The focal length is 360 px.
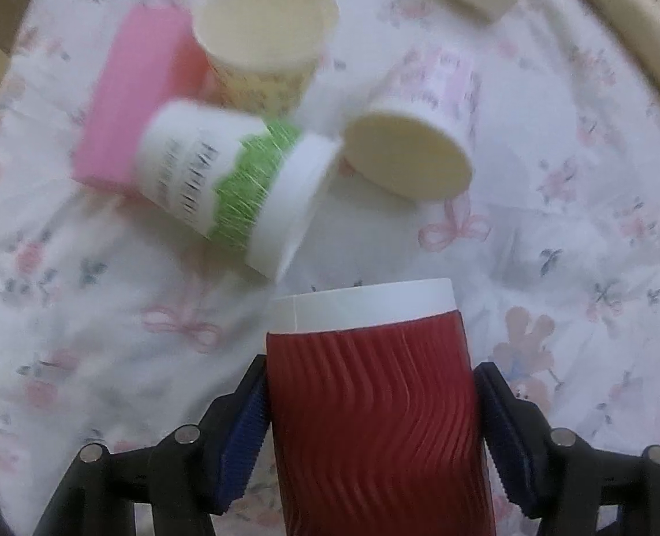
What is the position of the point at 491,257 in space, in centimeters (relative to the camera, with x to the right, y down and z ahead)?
(9.8, -0.7, 20.1)

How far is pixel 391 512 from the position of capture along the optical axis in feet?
0.24

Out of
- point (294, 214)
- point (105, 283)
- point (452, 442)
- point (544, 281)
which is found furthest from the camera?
point (544, 281)

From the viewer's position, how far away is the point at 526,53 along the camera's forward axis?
229 millimetres

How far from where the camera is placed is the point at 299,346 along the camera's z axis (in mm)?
90

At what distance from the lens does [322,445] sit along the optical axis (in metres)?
0.08

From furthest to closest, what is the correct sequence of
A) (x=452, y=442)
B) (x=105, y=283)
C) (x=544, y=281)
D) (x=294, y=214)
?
(x=544, y=281) > (x=105, y=283) > (x=294, y=214) > (x=452, y=442)

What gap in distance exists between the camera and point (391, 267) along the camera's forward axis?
197 mm

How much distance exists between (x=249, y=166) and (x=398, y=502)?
0.398 ft

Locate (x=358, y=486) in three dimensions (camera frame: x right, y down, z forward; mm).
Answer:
(6, 54, 76)

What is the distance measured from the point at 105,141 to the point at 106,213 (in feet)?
0.18

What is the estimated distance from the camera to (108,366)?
167 mm

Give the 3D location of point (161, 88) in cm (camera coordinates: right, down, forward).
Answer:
(-8.4, -8.6, 14.4)

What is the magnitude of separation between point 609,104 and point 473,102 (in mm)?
196

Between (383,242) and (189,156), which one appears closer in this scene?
(189,156)

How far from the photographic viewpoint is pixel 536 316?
0.20m

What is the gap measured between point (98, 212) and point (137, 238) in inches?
1.35

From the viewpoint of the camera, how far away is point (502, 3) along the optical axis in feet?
0.66

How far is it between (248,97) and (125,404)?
0.18 m

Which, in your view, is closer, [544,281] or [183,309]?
[183,309]

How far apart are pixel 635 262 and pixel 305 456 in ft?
0.95

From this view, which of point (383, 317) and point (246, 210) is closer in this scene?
point (383, 317)

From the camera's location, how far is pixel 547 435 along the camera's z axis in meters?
0.07
